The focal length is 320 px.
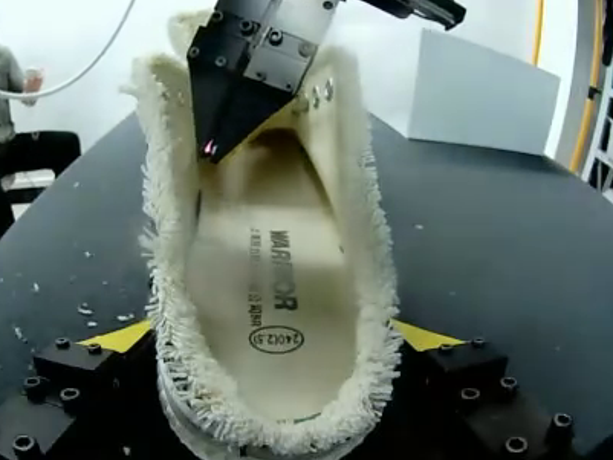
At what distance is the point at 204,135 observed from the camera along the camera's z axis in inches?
4.48

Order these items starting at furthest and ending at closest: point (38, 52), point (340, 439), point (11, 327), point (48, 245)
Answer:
point (38, 52) → point (48, 245) → point (11, 327) → point (340, 439)

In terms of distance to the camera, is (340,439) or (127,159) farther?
(127,159)

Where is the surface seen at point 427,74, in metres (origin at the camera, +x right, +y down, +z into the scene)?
(0.150, -0.184, 0.339)

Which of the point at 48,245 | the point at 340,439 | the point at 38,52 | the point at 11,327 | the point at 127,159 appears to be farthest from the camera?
the point at 38,52

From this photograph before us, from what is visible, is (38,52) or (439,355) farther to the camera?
(38,52)

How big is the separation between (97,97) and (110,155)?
4.571 feet

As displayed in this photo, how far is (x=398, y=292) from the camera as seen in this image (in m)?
0.157

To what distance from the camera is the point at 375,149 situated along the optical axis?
0.338 metres

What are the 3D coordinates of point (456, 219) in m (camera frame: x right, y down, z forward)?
(0.113, -0.007, 0.224)

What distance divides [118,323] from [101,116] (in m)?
1.626

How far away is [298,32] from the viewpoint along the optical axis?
0.353 feet

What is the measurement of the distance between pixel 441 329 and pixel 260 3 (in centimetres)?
15.9

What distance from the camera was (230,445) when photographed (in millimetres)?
64

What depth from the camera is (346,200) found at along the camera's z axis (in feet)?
0.330

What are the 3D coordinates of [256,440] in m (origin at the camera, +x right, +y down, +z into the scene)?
(-0.010, 0.049, 0.063)

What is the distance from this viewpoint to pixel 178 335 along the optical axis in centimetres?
7.2

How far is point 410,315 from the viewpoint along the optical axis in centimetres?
14.4

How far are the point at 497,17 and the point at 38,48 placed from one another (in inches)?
96.26

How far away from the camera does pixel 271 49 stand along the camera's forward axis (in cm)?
10.7

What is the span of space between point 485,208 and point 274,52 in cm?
21.9

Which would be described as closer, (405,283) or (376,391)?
(376,391)

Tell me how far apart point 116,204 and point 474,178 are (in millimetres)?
326
